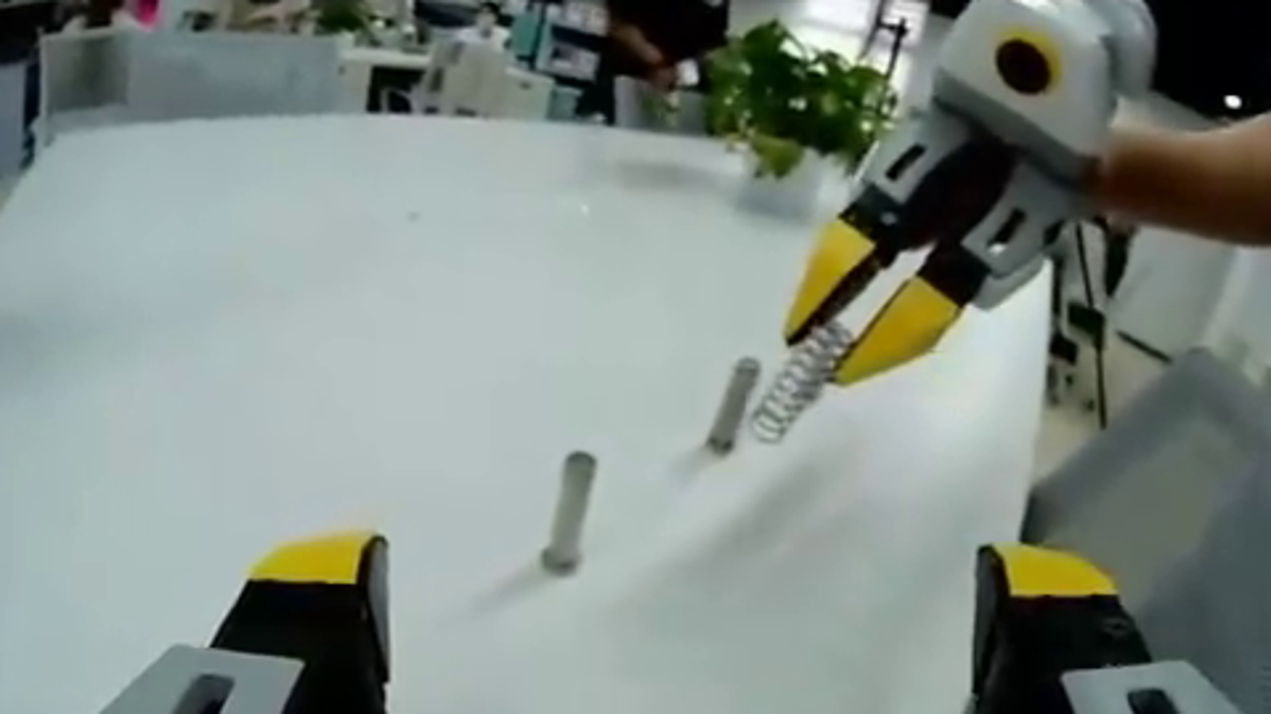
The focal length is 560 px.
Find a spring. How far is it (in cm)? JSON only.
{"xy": [805, 372], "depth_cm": 18.7}
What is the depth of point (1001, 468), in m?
0.360
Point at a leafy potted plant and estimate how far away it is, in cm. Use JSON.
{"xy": [794, 104], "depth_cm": 90.5}
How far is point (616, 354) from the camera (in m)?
0.386
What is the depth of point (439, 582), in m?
0.181
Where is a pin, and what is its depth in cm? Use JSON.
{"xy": [558, 556], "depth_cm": 20.5}
